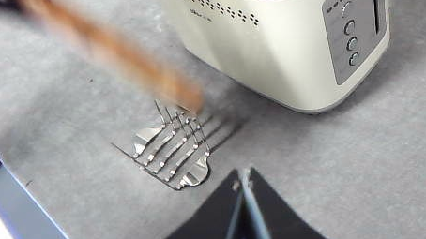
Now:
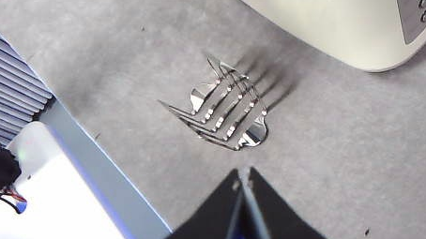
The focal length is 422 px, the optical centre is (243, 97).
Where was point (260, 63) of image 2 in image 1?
[205, 109]
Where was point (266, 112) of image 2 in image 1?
[210, 153]
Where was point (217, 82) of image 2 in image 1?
[162, 127]
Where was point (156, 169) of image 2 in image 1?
[89, 213]
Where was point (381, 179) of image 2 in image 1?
[318, 212]
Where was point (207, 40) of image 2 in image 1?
[155, 90]
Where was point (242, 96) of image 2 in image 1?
[187, 138]
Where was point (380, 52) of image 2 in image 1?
[315, 90]
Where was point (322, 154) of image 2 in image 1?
hidden
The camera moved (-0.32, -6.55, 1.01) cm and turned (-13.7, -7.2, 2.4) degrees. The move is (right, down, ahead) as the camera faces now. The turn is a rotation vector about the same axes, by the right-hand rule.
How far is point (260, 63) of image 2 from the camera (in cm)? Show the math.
Match in image 1: (205, 109)
Lens distortion: small
With the camera's turn undone = (205, 109) rotated by (13.7, 7.2, -2.4) degrees = (257, 7)
Parallax in y = 7 - 63 = -56 px
Pixels from centre = 7 - 97 = -90 px
Depth = (focal length × move down - pixels from centre × move ahead) / parallax = (422 × (-6.55) - (-90) × 1.01) / (-56) = (-2764.1 - (-90.9)) / (-56) = -2673.2 / (-56) = 47.7 cm
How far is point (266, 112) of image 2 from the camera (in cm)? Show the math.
Match in image 1: (210, 153)
Lens distortion: small
With the camera's turn undone = (210, 153) rotated by (13.7, 7.2, -2.4) degrees = (264, 52)
Parallax in y = 52 - 112 = -60 px
Pixels from centre = 52 - 97 = -45 px
Depth = (focal length × move down - pixels from centre × move ahead) / parallax = (422 × (-6.55) - (-45) × 1.01) / (-60) = (-2764.1 - (-45.45)) / (-60) = -2718.65 / (-60) = 45.3 cm
